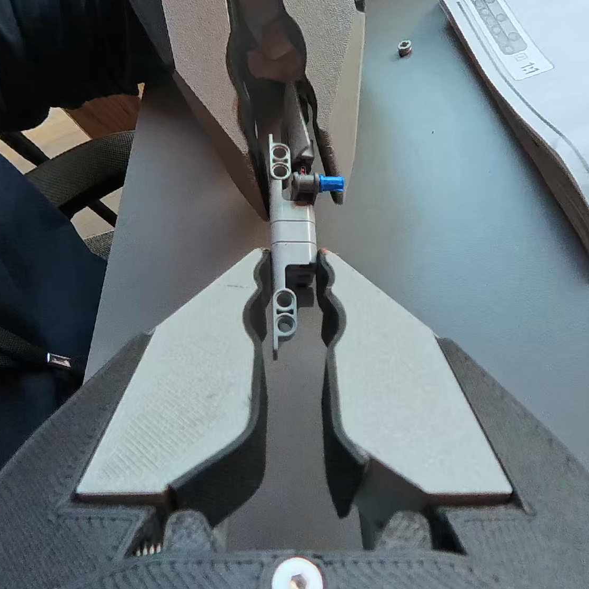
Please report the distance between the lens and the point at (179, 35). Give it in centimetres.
15.7 centimetres
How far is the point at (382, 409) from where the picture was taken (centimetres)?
7.7 centimetres
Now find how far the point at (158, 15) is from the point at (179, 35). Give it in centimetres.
1.2 centimetres
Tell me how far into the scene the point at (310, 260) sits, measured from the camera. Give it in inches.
5.4 inches
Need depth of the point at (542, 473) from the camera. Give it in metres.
0.067 metres
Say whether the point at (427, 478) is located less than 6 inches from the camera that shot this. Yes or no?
yes
